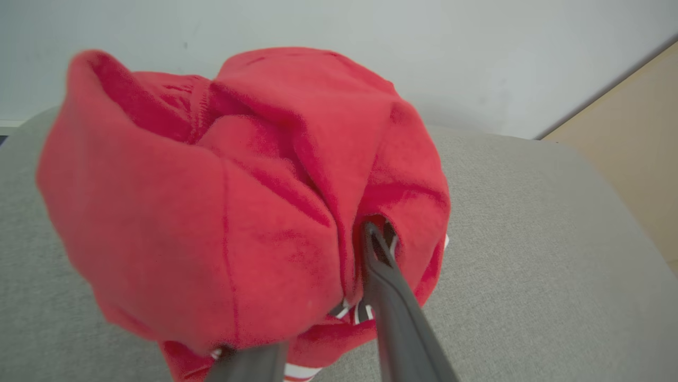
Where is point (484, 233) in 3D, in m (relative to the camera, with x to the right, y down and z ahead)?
(0.151, 0.022, 0.266)

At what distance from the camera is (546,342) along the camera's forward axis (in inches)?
9.02

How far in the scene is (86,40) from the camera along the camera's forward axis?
1.094 ft

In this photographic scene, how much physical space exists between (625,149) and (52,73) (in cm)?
112.4

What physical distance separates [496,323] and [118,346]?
10.57 inches

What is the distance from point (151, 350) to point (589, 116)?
3.031 ft

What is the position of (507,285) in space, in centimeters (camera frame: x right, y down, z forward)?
(16.0, 7.0, 24.2)

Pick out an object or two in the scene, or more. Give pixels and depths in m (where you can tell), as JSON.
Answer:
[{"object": "jersey", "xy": [238, 186]}, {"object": "seat", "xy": [529, 239], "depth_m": 0.286}]

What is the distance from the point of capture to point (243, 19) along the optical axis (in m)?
0.36

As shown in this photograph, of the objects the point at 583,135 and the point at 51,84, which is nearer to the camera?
the point at 51,84

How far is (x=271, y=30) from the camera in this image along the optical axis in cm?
38.0

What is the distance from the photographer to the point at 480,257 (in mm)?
247

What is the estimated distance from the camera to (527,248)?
0.28m

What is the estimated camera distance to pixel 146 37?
35.1 centimetres

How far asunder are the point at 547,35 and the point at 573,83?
0.18 meters

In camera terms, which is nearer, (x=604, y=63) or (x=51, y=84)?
(x=51, y=84)

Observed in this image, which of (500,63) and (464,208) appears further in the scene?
(500,63)

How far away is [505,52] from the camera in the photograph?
469 millimetres
